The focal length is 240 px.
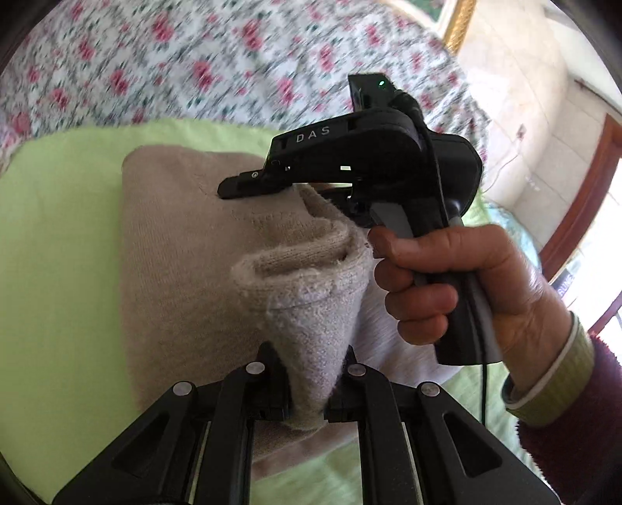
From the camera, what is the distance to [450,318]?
0.100 metres

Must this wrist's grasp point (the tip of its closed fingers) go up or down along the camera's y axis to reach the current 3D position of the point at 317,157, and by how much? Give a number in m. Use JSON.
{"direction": "up", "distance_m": 0.085}

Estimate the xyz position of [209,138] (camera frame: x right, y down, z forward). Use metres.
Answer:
(-0.135, -0.170, 0.279)

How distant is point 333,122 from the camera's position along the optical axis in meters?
0.095

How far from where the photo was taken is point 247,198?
15.0 cm

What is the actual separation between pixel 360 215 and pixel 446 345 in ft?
0.308

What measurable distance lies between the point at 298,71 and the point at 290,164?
12.29 inches

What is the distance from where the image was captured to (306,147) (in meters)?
0.102

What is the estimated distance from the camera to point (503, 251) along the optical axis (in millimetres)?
76

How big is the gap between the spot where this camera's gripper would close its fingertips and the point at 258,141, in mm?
274

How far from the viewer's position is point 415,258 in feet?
0.325

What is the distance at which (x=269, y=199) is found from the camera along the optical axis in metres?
0.146

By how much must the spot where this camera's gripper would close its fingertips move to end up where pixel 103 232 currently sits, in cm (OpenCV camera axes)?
(-19.8, -6.3, 3.9)

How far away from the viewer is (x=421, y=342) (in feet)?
0.352

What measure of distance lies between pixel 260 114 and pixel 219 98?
71mm

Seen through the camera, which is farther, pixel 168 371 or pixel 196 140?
pixel 196 140

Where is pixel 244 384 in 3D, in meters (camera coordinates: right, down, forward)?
(-0.020, 0.040, 0.069)

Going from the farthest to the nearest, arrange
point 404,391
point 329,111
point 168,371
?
1. point 329,111
2. point 168,371
3. point 404,391

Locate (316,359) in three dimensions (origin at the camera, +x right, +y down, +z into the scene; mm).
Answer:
(3, 29, 68)

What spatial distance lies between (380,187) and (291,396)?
0.109m

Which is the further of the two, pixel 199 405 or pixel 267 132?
pixel 267 132

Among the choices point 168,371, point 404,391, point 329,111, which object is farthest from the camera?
point 329,111

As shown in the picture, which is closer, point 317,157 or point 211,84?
point 317,157

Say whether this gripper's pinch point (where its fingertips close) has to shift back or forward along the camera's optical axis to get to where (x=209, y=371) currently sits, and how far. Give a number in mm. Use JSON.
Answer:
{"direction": "back", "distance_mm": 23}

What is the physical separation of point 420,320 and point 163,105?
1.365ft

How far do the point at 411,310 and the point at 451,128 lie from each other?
0.666 meters

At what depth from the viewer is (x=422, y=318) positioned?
0.344ft
